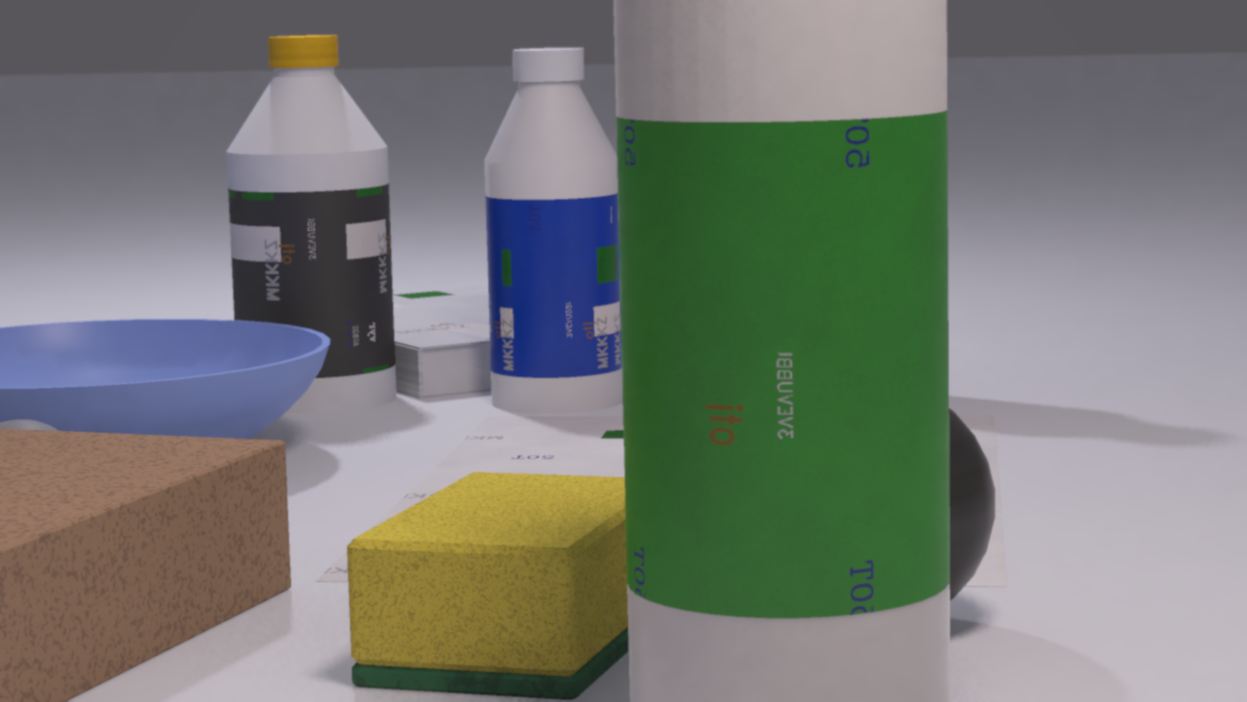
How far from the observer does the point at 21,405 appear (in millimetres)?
912

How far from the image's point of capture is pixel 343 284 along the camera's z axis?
1101 millimetres

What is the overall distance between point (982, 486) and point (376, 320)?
18.24 inches

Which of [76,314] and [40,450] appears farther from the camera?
[76,314]

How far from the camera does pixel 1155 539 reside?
0.82m

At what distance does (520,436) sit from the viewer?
1036 millimetres

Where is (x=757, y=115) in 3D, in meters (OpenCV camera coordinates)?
(0.029, -0.051, 0.558)

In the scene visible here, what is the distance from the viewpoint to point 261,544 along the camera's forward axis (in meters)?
0.77

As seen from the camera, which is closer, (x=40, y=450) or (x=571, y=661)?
(x=571, y=661)

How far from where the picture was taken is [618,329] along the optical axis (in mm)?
1104

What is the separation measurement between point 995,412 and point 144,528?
46.3cm

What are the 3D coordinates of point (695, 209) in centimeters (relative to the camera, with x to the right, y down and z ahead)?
(1.6, -3.1, 56.7)

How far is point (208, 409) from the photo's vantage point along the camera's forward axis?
93.6cm

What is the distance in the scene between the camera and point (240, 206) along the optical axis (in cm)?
110.5

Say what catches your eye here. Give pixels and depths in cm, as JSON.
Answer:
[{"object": "sponge", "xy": [494, 588], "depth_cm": 65.7}]

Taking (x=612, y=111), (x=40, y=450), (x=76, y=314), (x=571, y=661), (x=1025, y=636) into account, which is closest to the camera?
(x=571, y=661)

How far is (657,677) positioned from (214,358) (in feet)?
1.70

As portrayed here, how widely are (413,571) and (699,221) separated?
147 mm
